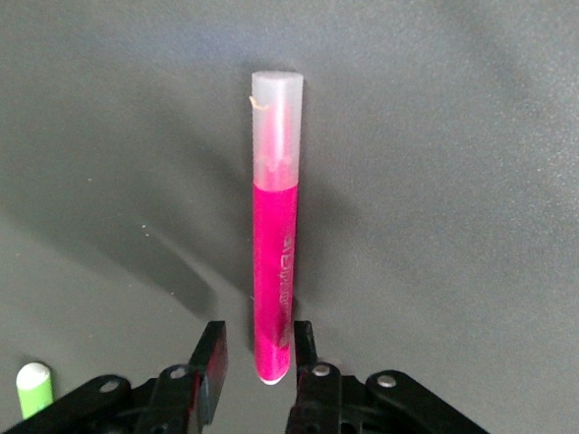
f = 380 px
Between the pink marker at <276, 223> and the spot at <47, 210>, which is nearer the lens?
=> the pink marker at <276, 223>
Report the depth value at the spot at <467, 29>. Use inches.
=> 4.2 in
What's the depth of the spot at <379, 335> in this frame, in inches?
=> 6.5 in
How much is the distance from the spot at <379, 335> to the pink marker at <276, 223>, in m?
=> 0.073 m
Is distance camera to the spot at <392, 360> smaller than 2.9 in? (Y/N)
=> N
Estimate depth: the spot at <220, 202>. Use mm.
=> 146 mm
